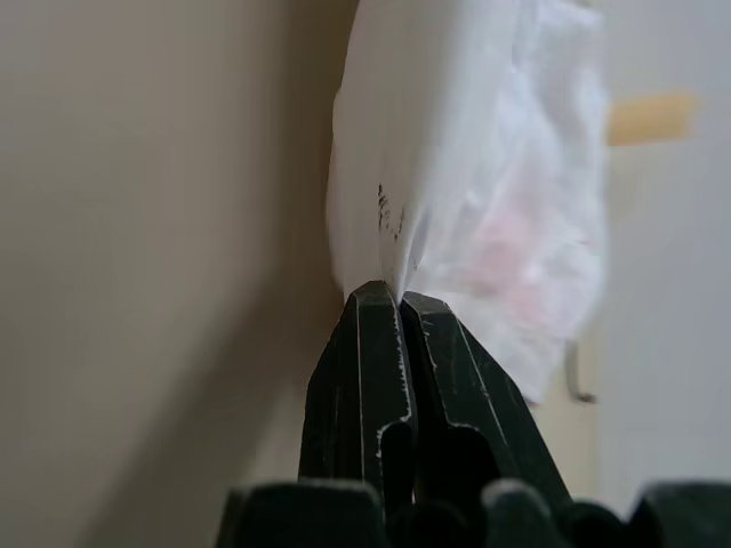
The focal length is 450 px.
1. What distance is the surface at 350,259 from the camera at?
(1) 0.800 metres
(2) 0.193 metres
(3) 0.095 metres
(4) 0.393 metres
(3) 0.095 metres
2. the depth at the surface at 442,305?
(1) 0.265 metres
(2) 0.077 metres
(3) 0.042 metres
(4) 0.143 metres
(2) 0.077 metres
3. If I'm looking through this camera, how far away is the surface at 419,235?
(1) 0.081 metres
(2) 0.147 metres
(1) 0.081 metres
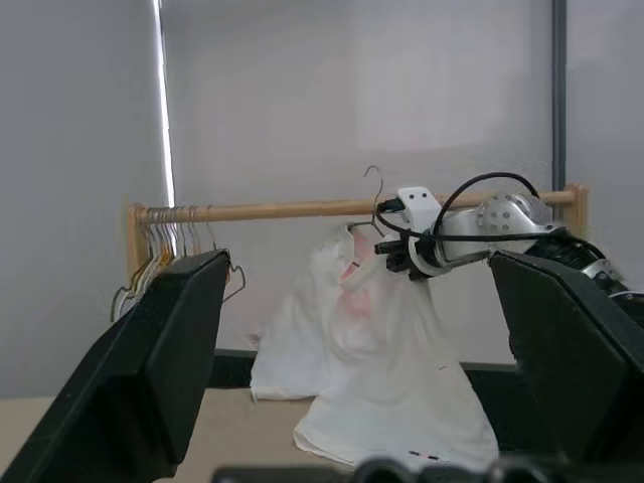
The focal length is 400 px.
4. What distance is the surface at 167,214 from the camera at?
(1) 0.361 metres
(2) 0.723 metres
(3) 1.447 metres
(2) 0.723 metres
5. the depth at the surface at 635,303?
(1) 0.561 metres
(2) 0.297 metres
(2) 0.297 metres
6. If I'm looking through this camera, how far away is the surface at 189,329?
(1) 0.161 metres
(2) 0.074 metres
(2) 0.074 metres
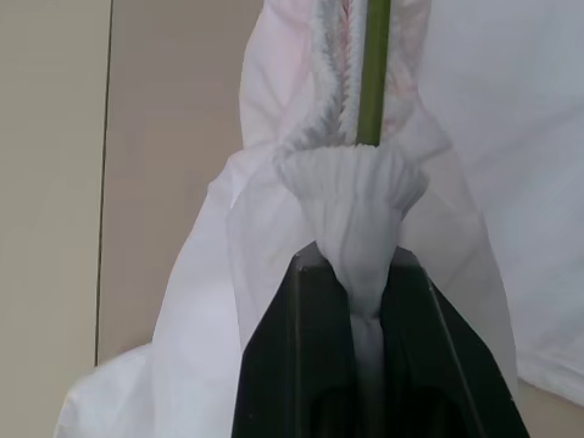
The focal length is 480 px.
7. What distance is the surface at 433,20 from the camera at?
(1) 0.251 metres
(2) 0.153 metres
(1) 0.251 metres
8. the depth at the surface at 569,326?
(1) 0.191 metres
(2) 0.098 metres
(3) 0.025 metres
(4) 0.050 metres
(1) 0.191 metres
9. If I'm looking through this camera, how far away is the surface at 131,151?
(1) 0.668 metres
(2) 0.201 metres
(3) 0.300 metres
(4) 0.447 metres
(3) 0.300 metres
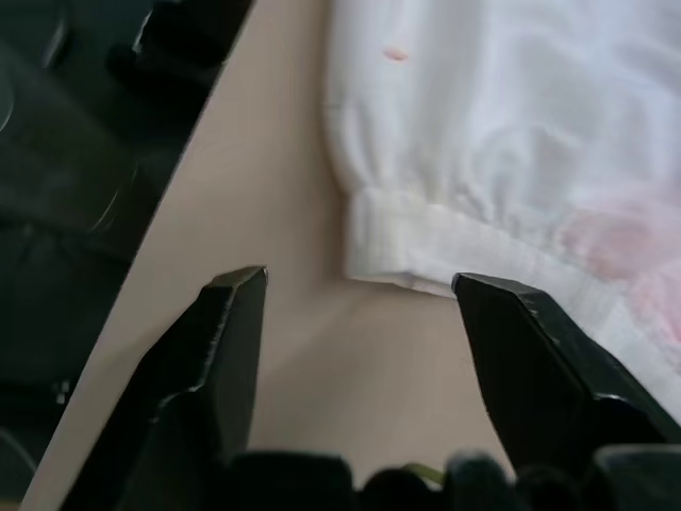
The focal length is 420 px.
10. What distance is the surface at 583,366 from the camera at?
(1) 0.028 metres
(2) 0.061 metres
(2) 0.061 metres
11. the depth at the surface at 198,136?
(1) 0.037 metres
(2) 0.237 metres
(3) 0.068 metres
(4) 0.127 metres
(4) 0.127 metres
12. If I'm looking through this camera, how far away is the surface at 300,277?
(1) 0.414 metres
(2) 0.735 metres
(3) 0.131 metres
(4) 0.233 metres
(3) 0.131 metres
